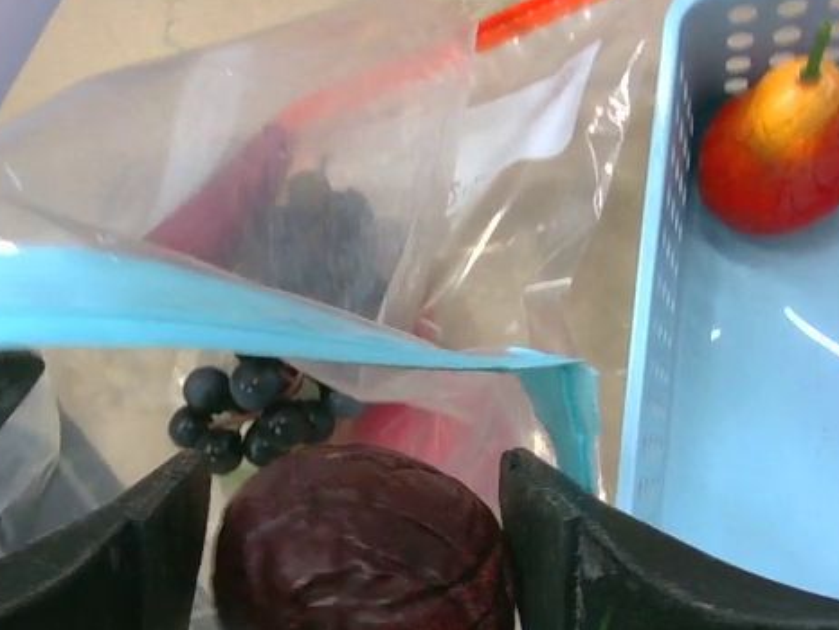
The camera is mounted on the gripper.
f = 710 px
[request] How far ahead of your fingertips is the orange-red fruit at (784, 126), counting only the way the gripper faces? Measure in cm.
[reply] 12.8 cm
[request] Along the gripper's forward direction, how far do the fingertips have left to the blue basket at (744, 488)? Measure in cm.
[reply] 6.6 cm
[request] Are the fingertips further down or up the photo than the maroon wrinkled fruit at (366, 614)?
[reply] up
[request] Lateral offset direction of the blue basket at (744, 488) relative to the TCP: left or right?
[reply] right
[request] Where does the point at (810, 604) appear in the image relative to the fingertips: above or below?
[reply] below
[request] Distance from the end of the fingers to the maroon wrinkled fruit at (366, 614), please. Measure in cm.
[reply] 4.1 cm
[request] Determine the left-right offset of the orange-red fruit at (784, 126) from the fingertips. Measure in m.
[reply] right 0.140 m
